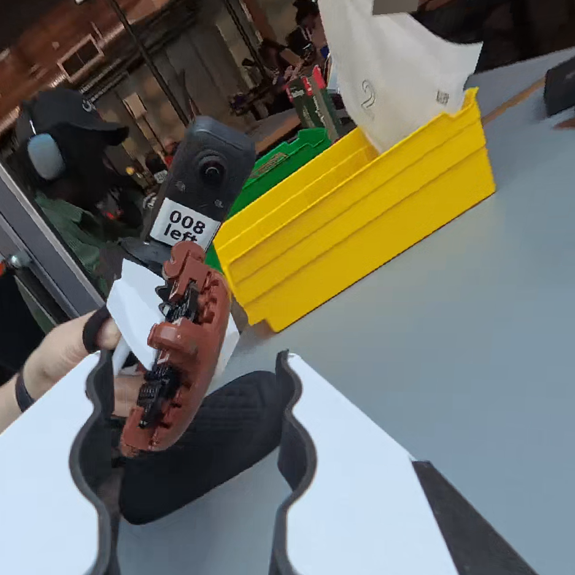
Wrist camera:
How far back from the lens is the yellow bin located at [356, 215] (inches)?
Looks like 21.7 inches.
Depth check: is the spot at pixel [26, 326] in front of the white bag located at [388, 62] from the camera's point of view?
No
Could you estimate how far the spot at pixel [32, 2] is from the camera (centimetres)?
About 457.2 centimetres from the camera.
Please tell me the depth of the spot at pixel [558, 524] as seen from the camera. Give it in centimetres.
The camera is 23.0 centimetres from the spot at pixel [558, 524].
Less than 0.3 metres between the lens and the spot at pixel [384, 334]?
No
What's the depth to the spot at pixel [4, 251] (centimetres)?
Around 82.6 centimetres.
